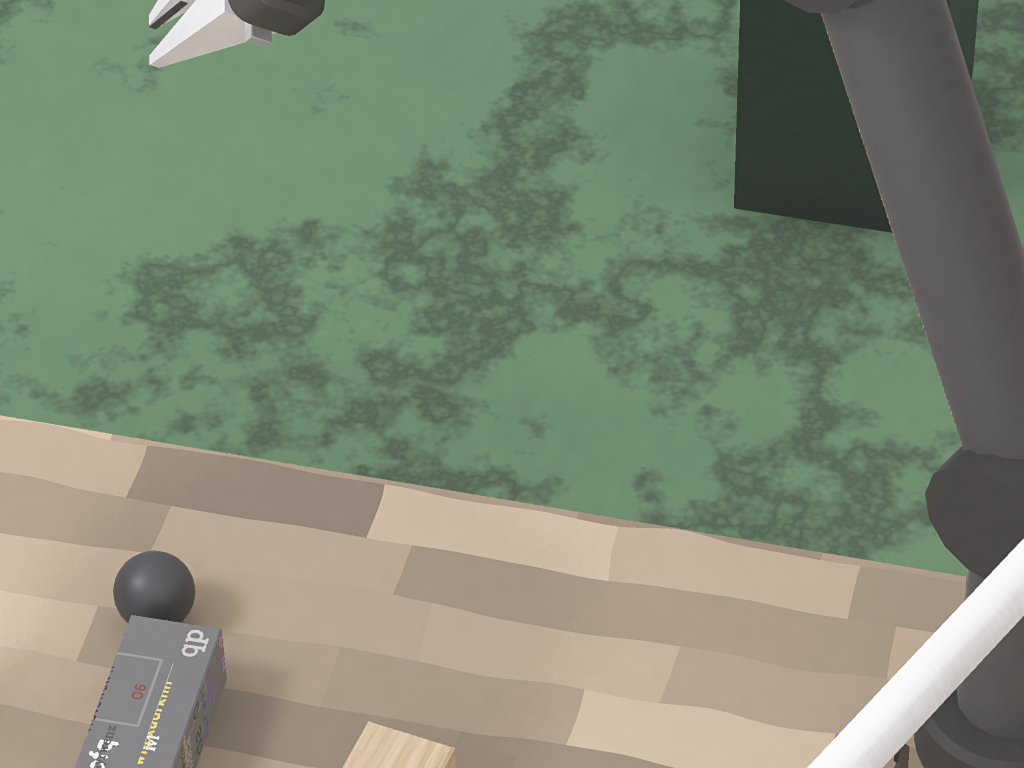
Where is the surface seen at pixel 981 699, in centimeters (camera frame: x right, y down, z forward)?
(21.7, 14.6, 196.5)

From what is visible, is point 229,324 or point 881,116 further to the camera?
point 229,324

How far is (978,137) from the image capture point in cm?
178.6

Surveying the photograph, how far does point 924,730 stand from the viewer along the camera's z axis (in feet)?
6.521

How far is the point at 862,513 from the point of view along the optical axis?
10.275 ft

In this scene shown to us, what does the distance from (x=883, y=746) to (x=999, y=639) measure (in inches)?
2.79

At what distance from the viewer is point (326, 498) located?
84.08 inches

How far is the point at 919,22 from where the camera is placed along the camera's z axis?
1749 millimetres

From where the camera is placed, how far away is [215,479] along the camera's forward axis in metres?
2.146

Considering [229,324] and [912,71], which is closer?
[912,71]

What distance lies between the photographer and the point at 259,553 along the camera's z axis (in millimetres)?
2110

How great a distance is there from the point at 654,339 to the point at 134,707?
4.314ft

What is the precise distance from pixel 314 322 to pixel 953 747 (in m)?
1.372

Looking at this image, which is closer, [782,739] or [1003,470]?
[1003,470]

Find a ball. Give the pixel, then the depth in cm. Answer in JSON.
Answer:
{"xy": [154, 587], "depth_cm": 204.7}

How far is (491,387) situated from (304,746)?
48.03 inches

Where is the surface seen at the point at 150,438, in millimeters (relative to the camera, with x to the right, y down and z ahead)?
(-271, 41, 3196)

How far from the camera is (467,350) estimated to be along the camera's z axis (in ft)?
10.684
